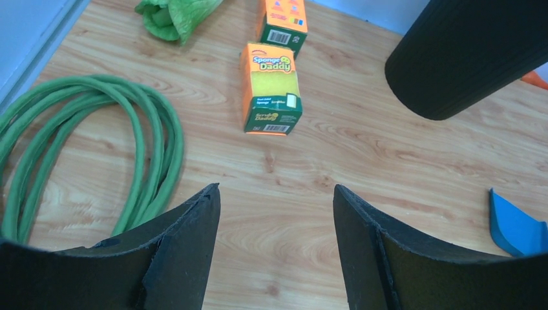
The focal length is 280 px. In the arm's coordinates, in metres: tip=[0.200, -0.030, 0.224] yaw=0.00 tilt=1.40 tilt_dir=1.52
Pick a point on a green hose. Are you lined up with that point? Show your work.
Green hose: pixel (158, 174)
Spot straight below the gripper: (224, 256)
Offset right in the picture ≈ -0.089 m
Offset up in the picture ≈ 0.079 m
Picture right, in the arm's axes = (cos(yaw), sin(yaw)) = (cos(0.00), sin(0.00)) = (1.000, 0.000)
Picture up, in the arm's axes = (-sin(yaw), cos(yaw)) = (0.000, 1.000)
Move = offset right × picture right + offset up × picture up = -0.089 × (1.000, 0.000) + 0.079 × (0.000, 1.000) = (-0.089, 0.079) m
New position = tip + move = (0.200, -0.030) + (-0.089, 0.079) = (0.111, 0.049) m
Length of the move = √((-0.089)² + 0.079²) = 0.119 m
Lined up (within 0.02 m)? 0.119 ≥ 0.02, so no
